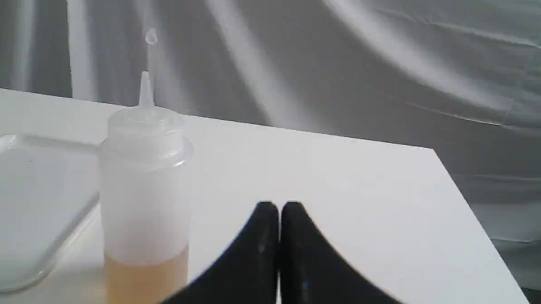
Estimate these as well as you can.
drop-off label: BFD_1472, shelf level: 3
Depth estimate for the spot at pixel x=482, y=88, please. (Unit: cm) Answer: 117.6
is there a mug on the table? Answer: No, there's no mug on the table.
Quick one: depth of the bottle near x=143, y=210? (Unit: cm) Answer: 30.0
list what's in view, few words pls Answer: squeeze bottle, white tray, white table, grey sheet backdrop, black gripper fingers
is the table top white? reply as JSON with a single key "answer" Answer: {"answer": "yes"}
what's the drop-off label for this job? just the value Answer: BFD_1472
